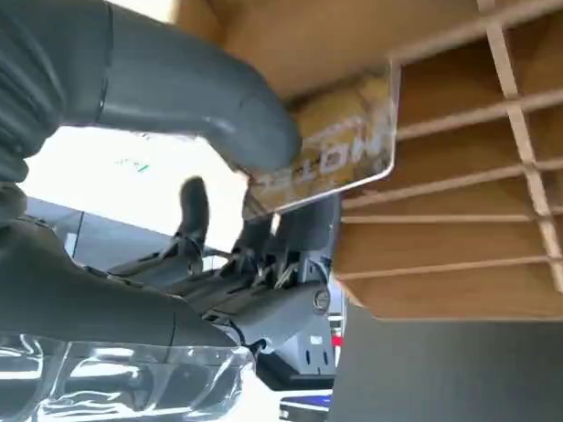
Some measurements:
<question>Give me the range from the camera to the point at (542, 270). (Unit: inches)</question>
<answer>Roughly 6.9 in.</answer>
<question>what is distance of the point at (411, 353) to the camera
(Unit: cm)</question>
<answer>Approximately 26.2 cm.</answer>
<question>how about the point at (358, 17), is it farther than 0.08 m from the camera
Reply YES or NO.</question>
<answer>YES</answer>
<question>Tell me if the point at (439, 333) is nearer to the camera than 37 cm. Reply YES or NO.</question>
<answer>YES</answer>
